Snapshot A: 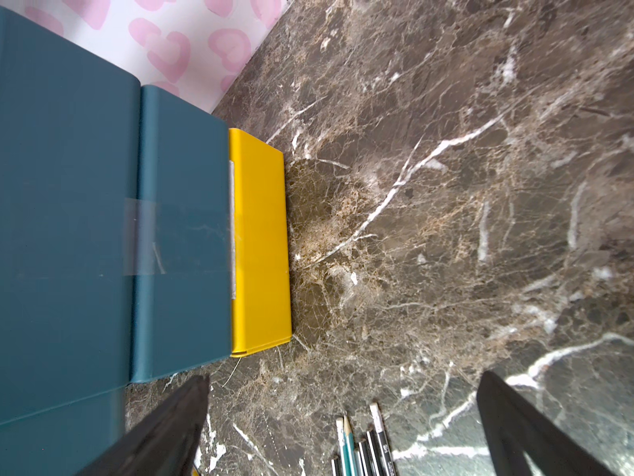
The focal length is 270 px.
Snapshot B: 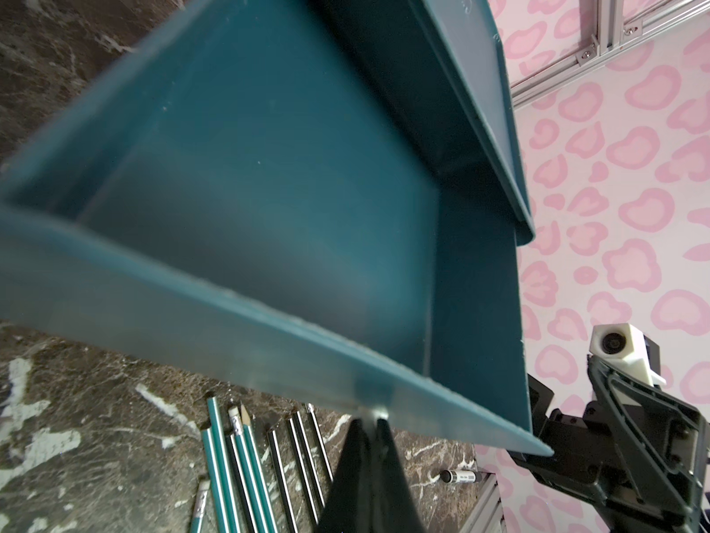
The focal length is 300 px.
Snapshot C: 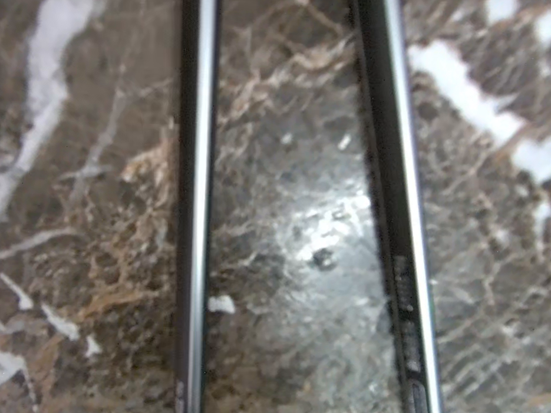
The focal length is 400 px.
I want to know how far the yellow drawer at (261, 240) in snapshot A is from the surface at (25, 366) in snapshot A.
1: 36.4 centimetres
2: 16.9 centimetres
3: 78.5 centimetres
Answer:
2
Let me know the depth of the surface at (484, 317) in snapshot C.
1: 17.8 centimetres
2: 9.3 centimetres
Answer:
2
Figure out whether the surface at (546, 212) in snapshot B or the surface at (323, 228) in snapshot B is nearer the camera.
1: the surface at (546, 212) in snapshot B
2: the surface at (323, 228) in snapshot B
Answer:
2
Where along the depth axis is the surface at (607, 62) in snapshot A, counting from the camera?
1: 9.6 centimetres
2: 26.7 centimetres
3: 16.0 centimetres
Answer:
3
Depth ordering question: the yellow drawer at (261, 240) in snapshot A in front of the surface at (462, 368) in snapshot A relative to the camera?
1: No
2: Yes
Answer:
1
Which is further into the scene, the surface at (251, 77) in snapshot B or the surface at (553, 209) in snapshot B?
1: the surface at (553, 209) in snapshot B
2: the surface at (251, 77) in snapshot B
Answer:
1
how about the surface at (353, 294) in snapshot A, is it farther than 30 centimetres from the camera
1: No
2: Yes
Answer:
1
